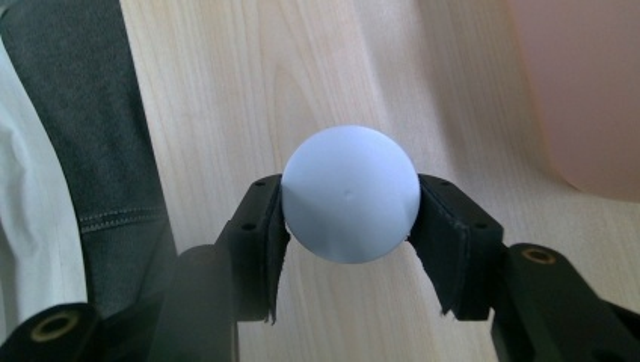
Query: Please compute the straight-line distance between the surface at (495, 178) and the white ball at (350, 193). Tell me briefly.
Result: Straight line: 3 inches.
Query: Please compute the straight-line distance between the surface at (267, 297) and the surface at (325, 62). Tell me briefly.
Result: Straight line: 4 inches.
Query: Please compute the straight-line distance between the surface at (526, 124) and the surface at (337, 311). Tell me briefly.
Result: Straight line: 5 inches.
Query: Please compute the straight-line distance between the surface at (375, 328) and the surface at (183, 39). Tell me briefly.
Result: Straight line: 6 inches.
